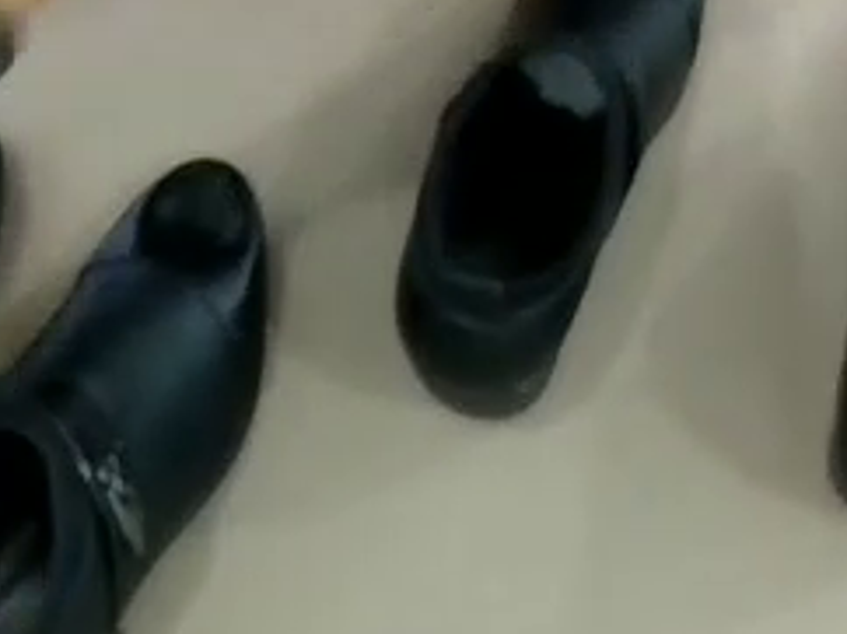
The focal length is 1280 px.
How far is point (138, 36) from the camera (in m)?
0.600
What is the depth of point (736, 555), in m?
0.497
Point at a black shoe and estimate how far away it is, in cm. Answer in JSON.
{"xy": [540, 141], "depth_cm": 47.6}
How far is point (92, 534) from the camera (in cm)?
45.8
